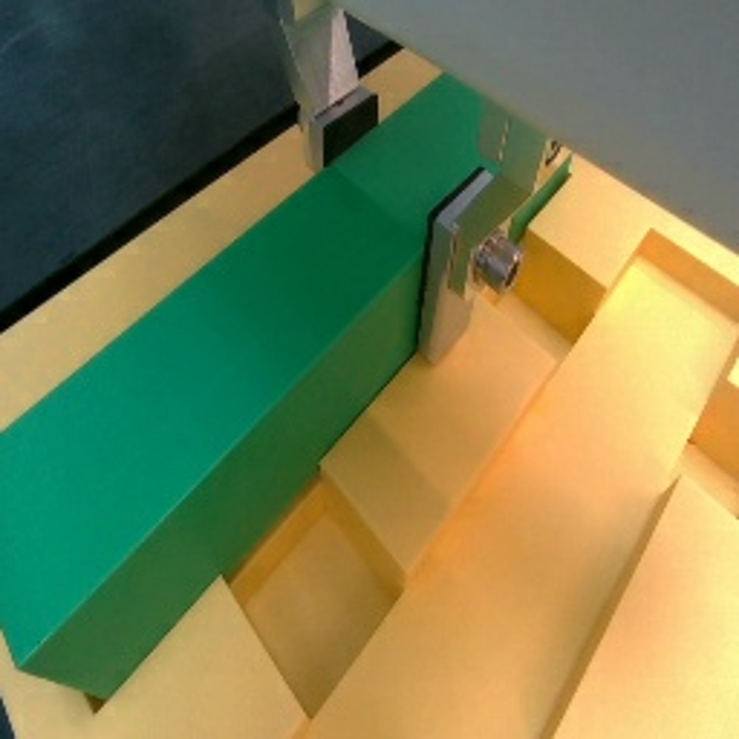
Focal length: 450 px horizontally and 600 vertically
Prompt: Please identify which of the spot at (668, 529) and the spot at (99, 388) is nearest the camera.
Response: Weighing the spot at (668, 529) against the spot at (99, 388) for camera distance, the nearer is the spot at (99, 388).

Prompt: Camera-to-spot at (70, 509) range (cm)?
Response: From the lens, the spot at (70, 509) is about 8.1 centimeters away.

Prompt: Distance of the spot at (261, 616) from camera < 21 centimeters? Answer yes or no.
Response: yes

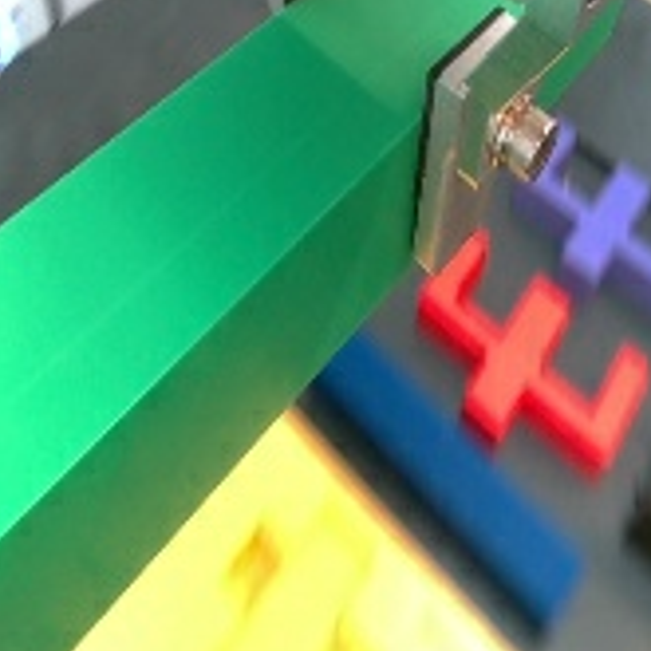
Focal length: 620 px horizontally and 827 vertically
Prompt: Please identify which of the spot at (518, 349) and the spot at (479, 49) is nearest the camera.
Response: Weighing the spot at (518, 349) against the spot at (479, 49) for camera distance, the nearer is the spot at (479, 49).

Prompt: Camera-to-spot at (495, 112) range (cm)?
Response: From the lens, the spot at (495, 112) is about 11.5 centimeters away.

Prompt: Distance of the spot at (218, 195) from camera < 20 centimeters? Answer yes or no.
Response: yes

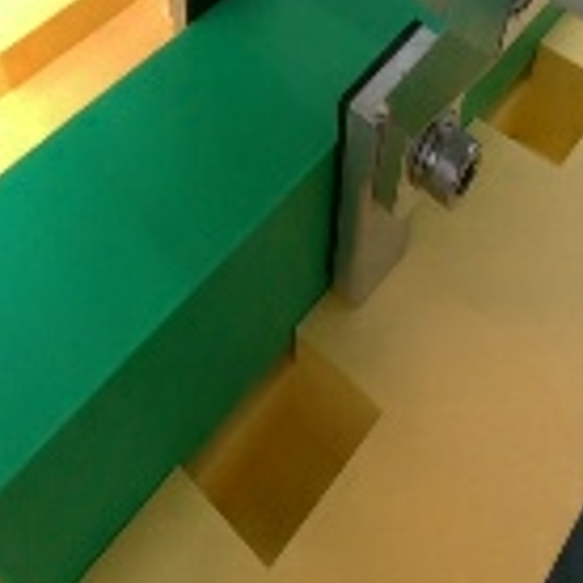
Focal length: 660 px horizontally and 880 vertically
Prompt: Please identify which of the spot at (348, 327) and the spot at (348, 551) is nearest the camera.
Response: Weighing the spot at (348, 327) against the spot at (348, 551) for camera distance, the nearer is the spot at (348, 551).

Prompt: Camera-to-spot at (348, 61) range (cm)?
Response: From the lens, the spot at (348, 61) is about 12.6 centimeters away.

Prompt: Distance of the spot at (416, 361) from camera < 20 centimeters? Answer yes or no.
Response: yes

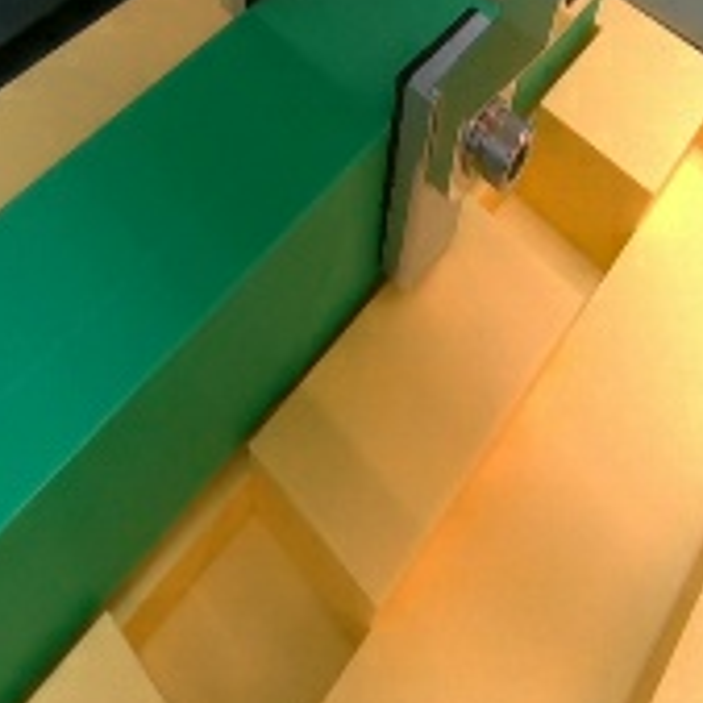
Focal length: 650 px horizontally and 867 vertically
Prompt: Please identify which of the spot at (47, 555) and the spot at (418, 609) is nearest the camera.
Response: Weighing the spot at (47, 555) against the spot at (418, 609) for camera distance, the nearer is the spot at (47, 555).

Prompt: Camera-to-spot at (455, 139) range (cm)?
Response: From the lens, the spot at (455, 139) is about 10.7 centimeters away.

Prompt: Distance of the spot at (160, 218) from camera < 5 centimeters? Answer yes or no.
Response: no

